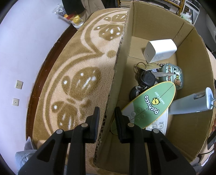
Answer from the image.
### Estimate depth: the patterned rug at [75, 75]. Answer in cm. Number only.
20.3

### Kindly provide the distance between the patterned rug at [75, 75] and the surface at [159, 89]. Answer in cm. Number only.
19.0

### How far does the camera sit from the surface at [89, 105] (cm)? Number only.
17.3

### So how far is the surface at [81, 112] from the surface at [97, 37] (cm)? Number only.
21.5

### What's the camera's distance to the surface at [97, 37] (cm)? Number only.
22.1

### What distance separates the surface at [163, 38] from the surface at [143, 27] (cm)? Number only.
6.1

